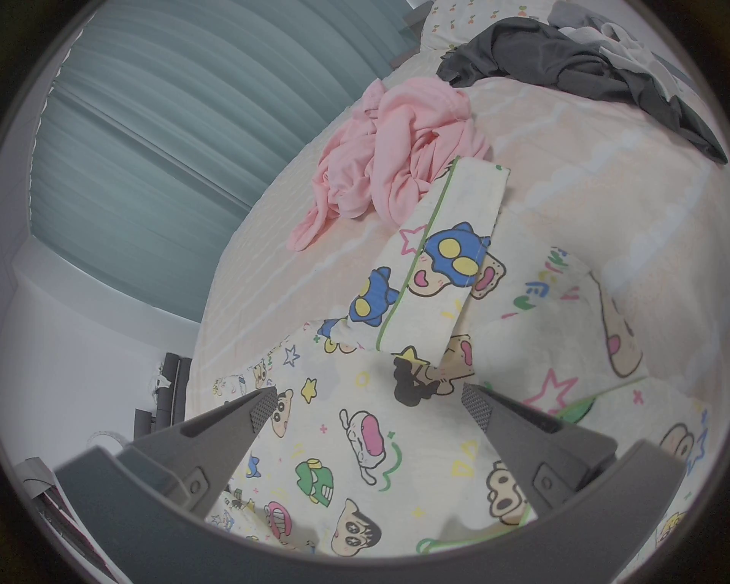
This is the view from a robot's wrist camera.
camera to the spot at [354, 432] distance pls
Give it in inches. 5.0
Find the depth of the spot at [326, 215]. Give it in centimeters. 26.6
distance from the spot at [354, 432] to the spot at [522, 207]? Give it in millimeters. 206
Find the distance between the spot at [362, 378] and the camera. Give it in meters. 0.141
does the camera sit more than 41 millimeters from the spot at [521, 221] Yes.
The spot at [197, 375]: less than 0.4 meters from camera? No.
